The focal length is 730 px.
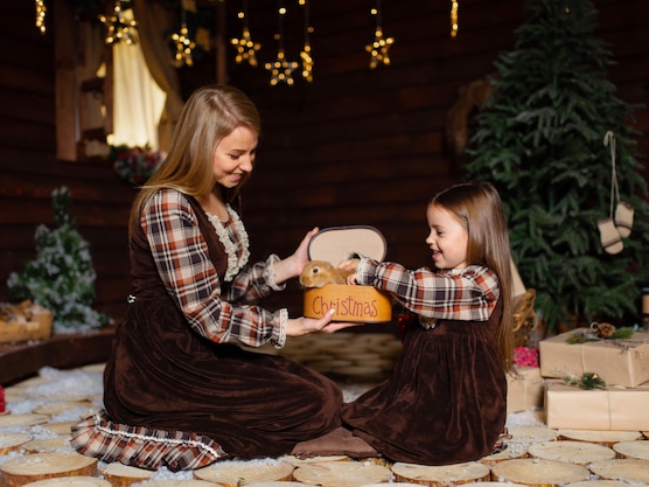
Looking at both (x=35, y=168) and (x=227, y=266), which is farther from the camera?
(x=35, y=168)

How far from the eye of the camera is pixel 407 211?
226 inches

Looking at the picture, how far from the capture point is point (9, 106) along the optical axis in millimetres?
5041

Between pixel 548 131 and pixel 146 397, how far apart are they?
248cm

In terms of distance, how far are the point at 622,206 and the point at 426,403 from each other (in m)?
1.90

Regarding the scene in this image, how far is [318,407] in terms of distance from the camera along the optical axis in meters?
2.35

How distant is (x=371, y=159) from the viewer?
595cm

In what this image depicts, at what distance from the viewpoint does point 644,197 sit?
15.2 ft

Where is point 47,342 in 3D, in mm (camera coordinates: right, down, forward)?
(-1587, 568, 4189)

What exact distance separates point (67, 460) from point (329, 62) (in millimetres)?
4517

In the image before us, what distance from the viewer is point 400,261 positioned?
5.74 metres

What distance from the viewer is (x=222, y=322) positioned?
7.38 ft

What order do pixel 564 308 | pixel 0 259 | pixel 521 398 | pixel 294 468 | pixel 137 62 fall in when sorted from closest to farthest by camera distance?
pixel 294 468 → pixel 521 398 → pixel 564 308 → pixel 0 259 → pixel 137 62

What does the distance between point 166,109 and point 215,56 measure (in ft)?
2.36

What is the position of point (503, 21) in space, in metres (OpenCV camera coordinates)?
(1.29, -1.60, 5.24)

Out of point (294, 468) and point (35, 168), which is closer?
point (294, 468)

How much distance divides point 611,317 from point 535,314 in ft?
2.29

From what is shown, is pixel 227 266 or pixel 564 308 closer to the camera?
pixel 227 266

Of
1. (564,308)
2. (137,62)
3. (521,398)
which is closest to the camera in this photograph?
(521,398)

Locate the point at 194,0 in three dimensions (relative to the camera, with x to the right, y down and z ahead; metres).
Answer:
(-1.06, -1.98, 5.96)

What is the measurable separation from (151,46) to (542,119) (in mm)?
3416

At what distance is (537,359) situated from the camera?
3.12m

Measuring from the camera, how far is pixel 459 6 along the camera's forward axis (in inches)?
213
